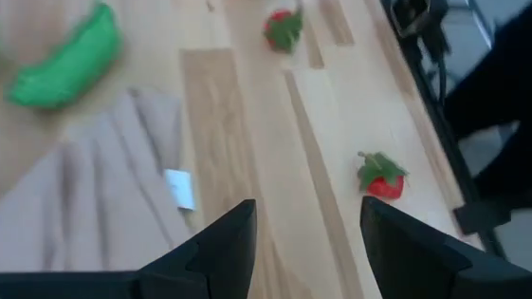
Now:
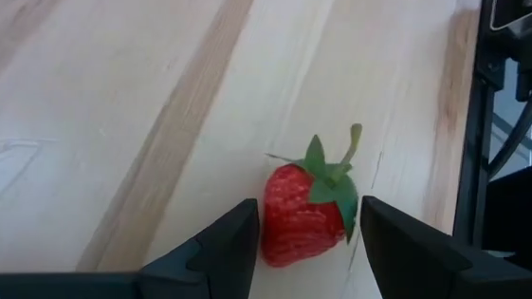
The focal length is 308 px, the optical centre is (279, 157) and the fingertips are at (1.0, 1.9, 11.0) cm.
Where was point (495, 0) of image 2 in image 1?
[394, 15]
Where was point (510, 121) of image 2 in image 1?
[435, 70]
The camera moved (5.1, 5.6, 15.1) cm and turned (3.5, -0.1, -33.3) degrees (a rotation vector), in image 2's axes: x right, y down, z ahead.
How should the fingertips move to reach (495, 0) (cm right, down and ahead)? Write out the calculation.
Match in image 1: (394, 15)
Lens distortion: small
Corrected for the turn = (394, 15) rotated by (-3.5, 0.1, 33.3) degrees = (445, 120)
Parallax in y = 120 - 0 = 120 px
Pixels from centre = 120 - 157 = -37 px
Depth = (focal length * move down - pixels from centre * move ahead) / parallax = (308 * 5.6 - (-37) * 15.1) / 120 = (1724.8 - (-558.7)) / 120 = 2283.5 / 120 = 19.0 cm
Right of the camera: about 13.5 cm
Down from the camera: about -9.8 cm
From the fingertips = (right, down, depth) - fingertips = (13.5, -9.8, 19.0) - (1.0, 1.9, 11.0) = (12.5, -11.7, 8.0) cm
Would the fingertips close on that exact spot? no
